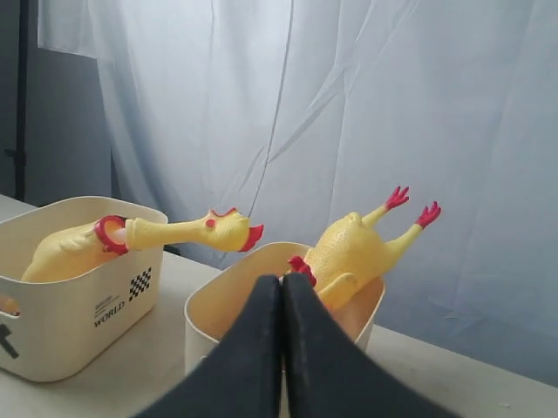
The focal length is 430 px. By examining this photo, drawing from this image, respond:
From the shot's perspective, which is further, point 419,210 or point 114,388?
point 419,210

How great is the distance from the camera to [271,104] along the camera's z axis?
82.4 centimetres

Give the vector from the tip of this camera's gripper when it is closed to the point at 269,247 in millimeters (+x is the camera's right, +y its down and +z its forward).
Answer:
(-13, 46, 489)

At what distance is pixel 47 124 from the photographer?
1.259m

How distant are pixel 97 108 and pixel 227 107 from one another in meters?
0.480

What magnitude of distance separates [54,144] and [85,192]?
0.162 m

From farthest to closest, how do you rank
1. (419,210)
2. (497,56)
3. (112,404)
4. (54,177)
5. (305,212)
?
(54,177), (305,212), (419,210), (497,56), (112,404)

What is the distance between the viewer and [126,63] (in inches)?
39.50

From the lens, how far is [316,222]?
85.0 centimetres

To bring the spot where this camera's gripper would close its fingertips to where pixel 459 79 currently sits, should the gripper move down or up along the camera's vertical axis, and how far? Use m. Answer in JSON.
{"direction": "up", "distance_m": 0.206}

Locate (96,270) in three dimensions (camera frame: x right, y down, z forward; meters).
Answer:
(-0.204, 0.089, 0.487)

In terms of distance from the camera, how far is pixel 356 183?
2.587ft

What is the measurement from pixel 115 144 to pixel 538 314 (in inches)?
40.02

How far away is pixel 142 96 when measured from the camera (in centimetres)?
98.7

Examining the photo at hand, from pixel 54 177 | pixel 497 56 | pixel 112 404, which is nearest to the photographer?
pixel 112 404

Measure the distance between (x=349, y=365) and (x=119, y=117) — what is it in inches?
45.44

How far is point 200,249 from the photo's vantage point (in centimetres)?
103.0

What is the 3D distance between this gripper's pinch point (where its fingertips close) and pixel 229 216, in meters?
0.432

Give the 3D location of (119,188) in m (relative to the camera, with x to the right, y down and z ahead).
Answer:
(-0.446, -0.009, 1.220)

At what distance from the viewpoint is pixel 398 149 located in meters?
0.737

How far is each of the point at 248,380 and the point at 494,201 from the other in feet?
2.334

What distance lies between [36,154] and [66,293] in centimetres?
101.5

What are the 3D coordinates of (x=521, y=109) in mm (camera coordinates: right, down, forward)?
(360, -121, 640)

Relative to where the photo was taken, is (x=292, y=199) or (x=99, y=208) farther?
(x=292, y=199)

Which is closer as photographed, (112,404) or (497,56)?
(112,404)

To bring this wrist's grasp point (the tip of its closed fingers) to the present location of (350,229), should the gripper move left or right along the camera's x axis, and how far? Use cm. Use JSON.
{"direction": "right", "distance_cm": 8.9}

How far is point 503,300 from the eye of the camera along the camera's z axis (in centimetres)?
72.2
